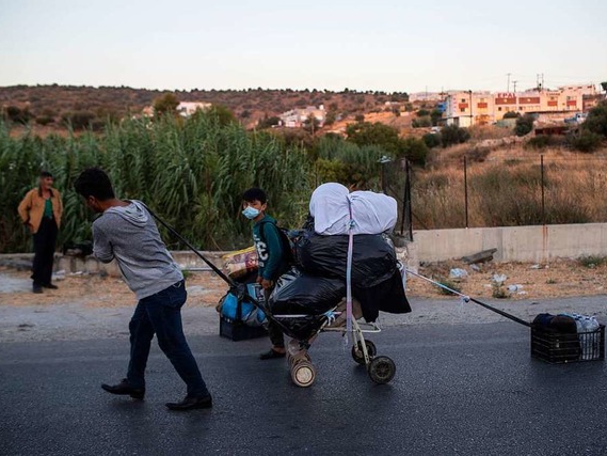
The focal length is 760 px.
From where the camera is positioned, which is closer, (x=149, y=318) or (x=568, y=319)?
(x=149, y=318)

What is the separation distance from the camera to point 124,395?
6.13 meters

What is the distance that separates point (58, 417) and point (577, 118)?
74476 mm

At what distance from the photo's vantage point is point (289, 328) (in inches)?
249

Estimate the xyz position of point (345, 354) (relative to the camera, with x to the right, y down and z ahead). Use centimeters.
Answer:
(41, 123, 738)

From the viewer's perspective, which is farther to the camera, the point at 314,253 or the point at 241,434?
the point at 314,253

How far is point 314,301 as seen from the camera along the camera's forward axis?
623 centimetres

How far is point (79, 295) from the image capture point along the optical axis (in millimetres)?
11051

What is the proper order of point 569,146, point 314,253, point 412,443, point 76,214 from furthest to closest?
1. point 569,146
2. point 76,214
3. point 314,253
4. point 412,443

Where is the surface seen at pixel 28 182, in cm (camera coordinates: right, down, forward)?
(-514, -86, 1416)

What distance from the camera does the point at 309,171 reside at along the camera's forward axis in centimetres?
1648

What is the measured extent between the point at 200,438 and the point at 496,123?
248 feet

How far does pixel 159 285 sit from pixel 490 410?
2.64 metres

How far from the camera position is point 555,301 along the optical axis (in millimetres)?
10238

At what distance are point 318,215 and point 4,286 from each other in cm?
694

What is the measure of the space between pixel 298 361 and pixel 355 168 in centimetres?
2208

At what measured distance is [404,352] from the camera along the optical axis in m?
7.43

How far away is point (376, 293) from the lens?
20.8 ft

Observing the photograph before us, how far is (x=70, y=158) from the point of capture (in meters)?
14.6

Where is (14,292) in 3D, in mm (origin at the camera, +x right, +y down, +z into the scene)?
(-4243, 939, 11132)

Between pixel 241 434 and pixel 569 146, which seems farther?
pixel 569 146

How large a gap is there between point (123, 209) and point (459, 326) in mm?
4636

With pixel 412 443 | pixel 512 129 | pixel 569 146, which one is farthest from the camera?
pixel 512 129
